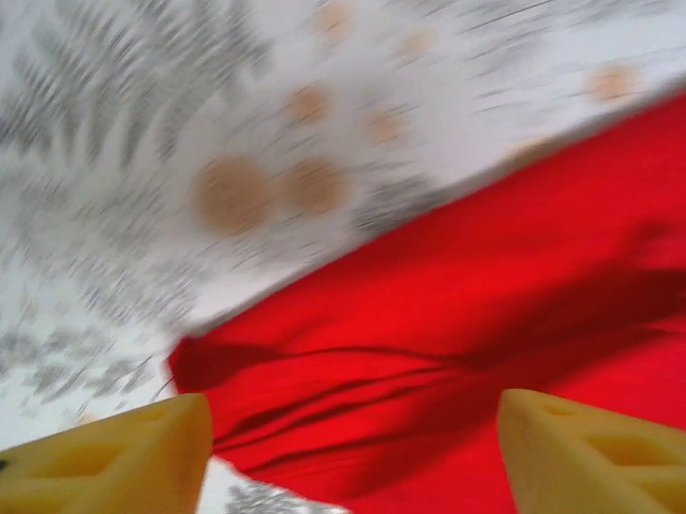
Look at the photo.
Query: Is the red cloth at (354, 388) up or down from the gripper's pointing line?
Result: down
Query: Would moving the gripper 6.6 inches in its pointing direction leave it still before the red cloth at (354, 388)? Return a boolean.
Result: false
